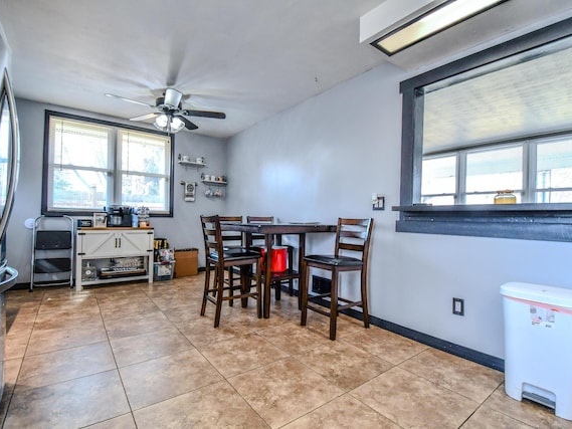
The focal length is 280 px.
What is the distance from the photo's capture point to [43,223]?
4.07m

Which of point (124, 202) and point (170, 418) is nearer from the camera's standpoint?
point (170, 418)

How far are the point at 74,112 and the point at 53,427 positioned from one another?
4.35 m

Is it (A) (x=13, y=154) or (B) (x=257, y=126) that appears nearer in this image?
(A) (x=13, y=154)

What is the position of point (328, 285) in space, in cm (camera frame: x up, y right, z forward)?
(-82, 49, 325)

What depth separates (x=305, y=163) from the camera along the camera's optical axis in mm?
3674

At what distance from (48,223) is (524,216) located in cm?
545

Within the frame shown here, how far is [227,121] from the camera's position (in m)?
4.61

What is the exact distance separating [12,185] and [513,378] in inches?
117

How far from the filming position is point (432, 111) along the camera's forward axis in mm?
3875

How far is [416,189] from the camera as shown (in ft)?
8.10

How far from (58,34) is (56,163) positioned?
7.68ft

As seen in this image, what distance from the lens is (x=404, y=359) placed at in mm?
2048

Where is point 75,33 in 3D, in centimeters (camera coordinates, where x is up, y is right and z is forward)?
(153, -177, 243)

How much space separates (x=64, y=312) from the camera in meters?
2.99

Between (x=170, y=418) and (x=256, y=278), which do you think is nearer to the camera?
(x=170, y=418)

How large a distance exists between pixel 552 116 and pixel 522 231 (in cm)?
361

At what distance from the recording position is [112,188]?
179 inches

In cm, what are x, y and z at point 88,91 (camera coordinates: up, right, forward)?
(155, -248, 361)

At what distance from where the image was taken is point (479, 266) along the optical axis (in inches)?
80.6

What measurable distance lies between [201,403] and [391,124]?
103 inches

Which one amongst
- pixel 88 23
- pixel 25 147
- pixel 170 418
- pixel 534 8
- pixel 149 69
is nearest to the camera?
pixel 170 418

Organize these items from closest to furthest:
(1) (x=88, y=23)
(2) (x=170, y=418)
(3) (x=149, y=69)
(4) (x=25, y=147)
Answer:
(2) (x=170, y=418) < (1) (x=88, y=23) < (3) (x=149, y=69) < (4) (x=25, y=147)
